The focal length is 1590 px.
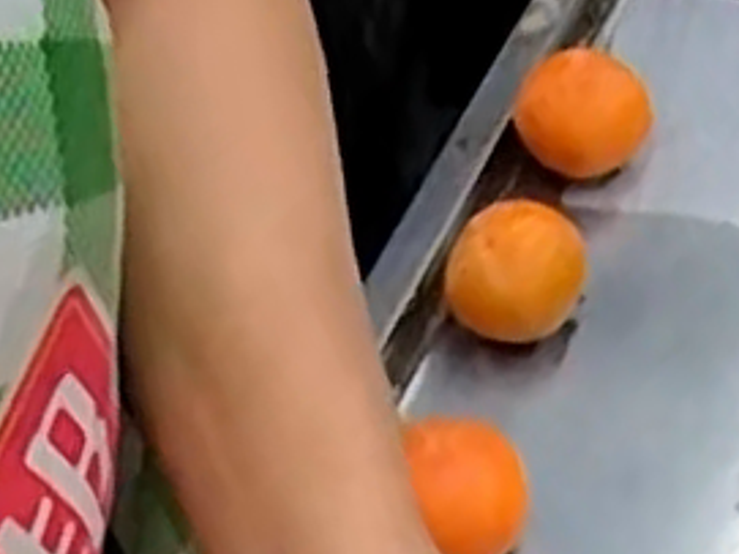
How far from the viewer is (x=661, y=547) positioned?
0.54m

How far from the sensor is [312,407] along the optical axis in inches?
13.55

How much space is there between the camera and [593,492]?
559 mm

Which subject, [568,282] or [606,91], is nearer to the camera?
[568,282]

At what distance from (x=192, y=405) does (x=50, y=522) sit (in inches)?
2.35

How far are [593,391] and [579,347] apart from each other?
22mm

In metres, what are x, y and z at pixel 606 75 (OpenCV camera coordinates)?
(0.097, -0.083, 0.648)

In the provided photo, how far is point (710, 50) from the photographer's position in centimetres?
70.6

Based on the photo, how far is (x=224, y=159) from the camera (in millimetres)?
371

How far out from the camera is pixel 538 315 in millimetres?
581

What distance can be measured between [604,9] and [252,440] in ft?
1.50

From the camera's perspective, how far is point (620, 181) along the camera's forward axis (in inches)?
25.96

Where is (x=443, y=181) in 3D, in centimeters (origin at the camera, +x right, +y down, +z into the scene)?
(3.0, -3.9, 65.2)

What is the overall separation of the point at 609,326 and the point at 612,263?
32 millimetres

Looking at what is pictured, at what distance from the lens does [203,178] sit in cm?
36.9

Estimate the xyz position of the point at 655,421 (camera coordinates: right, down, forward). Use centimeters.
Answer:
(10.5, 5.3, 57.5)

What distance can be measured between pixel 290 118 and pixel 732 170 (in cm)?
32.0

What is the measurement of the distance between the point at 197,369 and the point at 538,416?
0.835 feet

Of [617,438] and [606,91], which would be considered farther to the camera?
[606,91]

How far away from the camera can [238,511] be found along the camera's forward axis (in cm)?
34.2
